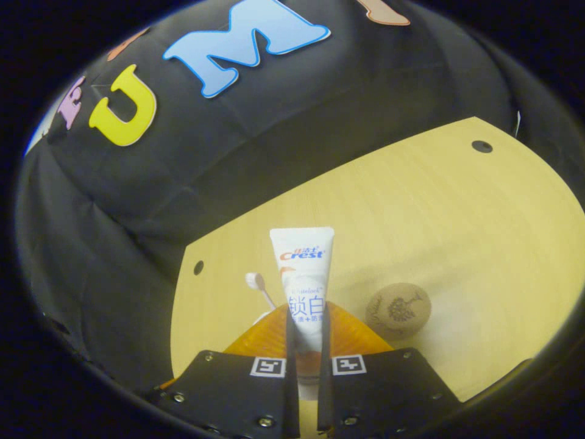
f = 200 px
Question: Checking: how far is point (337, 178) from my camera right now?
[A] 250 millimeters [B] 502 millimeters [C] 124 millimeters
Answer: B

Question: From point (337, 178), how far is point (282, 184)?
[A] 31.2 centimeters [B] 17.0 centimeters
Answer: B

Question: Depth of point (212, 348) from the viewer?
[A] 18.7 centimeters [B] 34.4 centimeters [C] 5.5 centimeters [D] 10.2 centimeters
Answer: B

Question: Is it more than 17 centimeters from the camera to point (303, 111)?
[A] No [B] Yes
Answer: B

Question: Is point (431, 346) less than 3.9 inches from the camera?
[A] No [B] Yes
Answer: A

